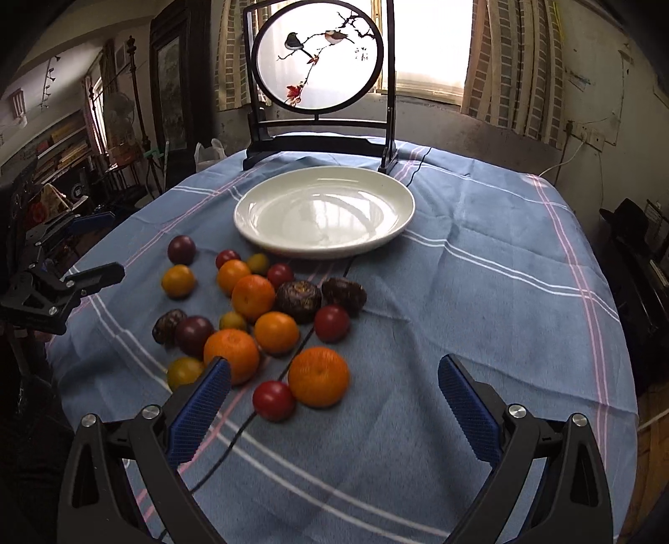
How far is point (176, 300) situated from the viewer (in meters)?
0.26

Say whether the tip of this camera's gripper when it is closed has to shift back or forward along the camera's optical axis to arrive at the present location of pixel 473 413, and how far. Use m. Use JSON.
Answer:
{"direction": "back", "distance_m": 0.055}

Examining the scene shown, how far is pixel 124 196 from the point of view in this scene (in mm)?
2223

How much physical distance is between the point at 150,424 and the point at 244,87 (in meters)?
1.41

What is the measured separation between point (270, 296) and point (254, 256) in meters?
0.07

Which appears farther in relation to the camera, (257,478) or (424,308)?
(424,308)

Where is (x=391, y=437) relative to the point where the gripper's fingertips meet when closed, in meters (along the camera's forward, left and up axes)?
(0.028, -0.038, -0.071)

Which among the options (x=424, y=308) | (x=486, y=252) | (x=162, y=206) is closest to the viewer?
(x=424, y=308)

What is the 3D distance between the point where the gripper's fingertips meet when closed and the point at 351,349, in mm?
87

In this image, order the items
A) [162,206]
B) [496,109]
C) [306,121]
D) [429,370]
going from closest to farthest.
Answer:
[429,370]
[162,206]
[306,121]
[496,109]

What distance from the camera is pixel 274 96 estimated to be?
46.8cm

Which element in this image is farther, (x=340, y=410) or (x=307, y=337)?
(x=307, y=337)

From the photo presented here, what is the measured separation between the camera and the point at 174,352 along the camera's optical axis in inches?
8.19

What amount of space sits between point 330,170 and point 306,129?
1.01 meters

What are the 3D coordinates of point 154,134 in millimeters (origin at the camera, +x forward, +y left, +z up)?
(1405, 1444, 1203)

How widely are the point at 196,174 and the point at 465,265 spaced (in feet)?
2.07

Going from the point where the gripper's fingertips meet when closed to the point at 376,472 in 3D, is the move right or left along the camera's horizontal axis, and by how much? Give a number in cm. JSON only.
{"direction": "right", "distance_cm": 2.6}

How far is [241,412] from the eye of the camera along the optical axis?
0.17 m

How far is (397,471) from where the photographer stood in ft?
0.45

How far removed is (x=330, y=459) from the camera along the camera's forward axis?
147mm

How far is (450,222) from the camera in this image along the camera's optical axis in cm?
35.1

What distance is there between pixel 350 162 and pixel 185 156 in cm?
146.1

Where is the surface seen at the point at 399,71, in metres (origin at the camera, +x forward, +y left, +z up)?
(0.852, -0.293, 0.980)

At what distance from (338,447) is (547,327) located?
0.24 m

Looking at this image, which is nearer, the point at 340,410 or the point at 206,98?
the point at 340,410

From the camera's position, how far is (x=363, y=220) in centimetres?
34.9

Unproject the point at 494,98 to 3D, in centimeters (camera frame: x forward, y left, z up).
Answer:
(60.8, -57.0, 67.0)
